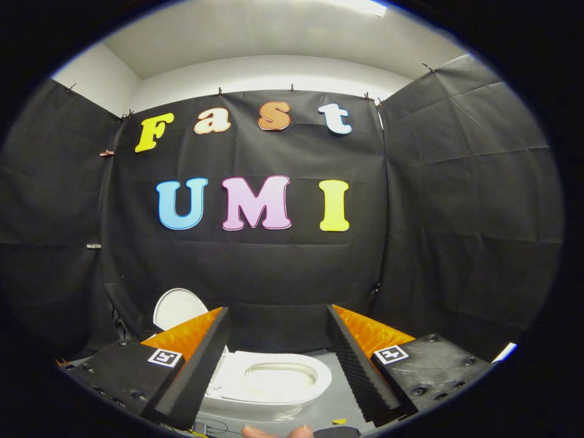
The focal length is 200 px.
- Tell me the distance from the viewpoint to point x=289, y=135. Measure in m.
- Depth: 1.066 meters.
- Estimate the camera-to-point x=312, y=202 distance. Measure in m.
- Somewhere near 1.039 meters.
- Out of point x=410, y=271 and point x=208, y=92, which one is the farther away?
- My answer is point x=208, y=92.
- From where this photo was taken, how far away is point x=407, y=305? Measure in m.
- 0.823 meters from the camera.
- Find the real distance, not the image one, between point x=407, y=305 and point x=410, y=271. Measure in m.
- Best guess: 0.211 meters.
